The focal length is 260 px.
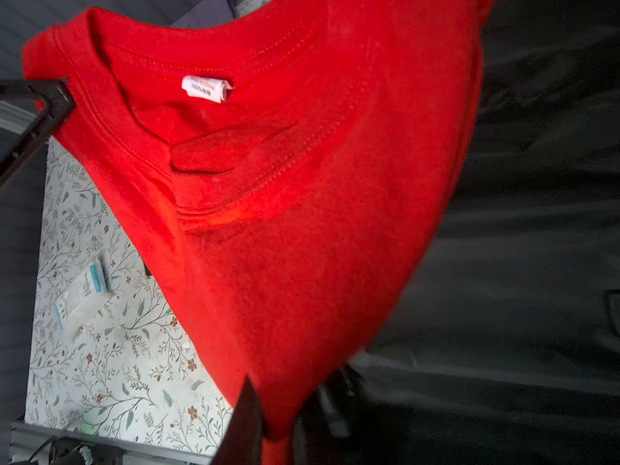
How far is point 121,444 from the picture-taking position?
428 mm

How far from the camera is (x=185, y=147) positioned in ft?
0.526

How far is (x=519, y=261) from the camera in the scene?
22.7 cm

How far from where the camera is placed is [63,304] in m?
0.483

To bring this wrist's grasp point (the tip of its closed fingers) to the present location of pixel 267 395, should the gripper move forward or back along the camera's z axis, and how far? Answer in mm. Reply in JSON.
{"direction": "back", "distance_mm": 23}

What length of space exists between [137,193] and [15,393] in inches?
32.43

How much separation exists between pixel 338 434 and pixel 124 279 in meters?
0.467

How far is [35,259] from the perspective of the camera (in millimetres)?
633

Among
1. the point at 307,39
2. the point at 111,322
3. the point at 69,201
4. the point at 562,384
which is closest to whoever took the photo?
the point at 307,39

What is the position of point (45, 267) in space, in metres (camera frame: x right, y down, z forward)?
(-0.671, 0.083, 0.586)

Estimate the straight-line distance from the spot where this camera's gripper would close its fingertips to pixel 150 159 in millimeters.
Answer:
148

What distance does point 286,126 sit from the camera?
0.467ft

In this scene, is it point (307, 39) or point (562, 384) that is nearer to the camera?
point (307, 39)

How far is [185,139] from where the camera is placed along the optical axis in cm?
16.3

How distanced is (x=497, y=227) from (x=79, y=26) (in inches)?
12.66

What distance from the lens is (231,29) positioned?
0.449 ft

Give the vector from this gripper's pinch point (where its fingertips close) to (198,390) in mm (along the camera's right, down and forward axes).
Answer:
(-161, 179, 295)

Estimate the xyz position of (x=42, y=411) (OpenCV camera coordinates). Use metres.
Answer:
(-0.592, 0.373, 0.517)

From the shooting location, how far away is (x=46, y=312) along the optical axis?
1.835 feet

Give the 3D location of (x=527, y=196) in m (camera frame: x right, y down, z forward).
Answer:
(0.174, -0.028, 0.234)

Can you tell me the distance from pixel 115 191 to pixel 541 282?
318 mm

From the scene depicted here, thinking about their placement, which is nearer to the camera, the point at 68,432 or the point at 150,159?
the point at 150,159

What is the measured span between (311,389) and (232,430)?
26 mm

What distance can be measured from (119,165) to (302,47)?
0.136m

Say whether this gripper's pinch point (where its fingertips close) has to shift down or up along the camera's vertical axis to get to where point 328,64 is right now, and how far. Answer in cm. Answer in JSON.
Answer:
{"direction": "up", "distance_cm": 12.5}

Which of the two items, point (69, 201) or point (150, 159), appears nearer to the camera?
point (150, 159)

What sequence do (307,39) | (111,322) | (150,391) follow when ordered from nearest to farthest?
1. (307,39)
2. (150,391)
3. (111,322)
